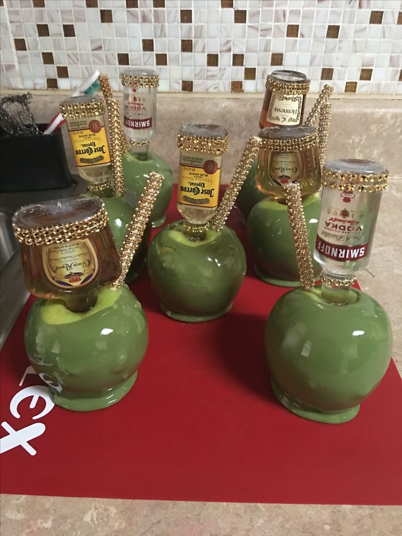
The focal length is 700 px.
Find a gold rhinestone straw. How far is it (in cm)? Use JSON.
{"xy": [138, 224], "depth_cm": 49.4}
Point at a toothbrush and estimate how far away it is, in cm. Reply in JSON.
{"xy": [80, 90], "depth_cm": 68.7}
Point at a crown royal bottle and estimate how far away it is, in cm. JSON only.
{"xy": [67, 249], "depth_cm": 42.9}
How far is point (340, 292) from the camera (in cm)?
46.7
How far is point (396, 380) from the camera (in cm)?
51.1
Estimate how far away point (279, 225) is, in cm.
58.6
